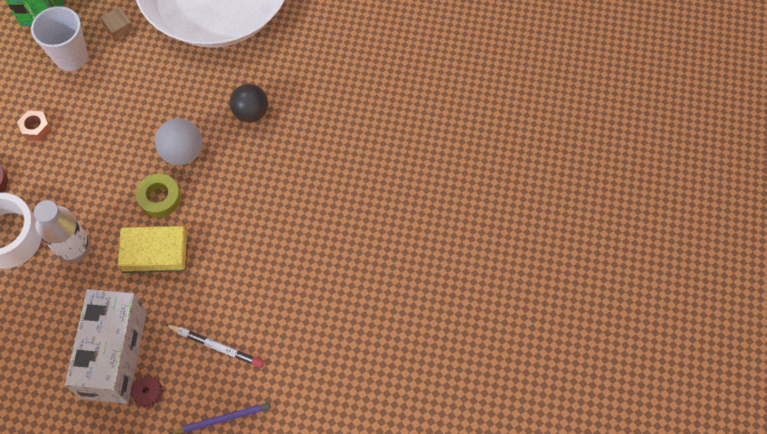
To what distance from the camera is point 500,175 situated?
1388mm

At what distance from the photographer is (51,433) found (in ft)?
4.046

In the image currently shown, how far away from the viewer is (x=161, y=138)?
1.342m

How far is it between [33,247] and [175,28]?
40.4cm

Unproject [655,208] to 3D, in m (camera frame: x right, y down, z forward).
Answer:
(0.388, -0.012, 1.367)

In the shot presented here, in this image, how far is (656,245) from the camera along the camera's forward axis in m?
1.344

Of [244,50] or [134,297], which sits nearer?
[134,297]

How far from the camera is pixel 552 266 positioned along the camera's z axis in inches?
52.39

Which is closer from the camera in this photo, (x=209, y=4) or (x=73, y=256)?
(x=73, y=256)

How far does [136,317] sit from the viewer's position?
125.1 cm

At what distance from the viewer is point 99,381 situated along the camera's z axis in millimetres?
1185

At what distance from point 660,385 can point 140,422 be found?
0.681 m

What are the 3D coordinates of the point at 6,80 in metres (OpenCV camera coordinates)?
(-0.569, -0.206, 1.449)

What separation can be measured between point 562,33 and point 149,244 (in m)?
0.702

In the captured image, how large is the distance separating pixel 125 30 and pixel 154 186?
10.87 inches

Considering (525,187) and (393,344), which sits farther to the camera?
(525,187)

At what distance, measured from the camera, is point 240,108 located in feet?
4.519
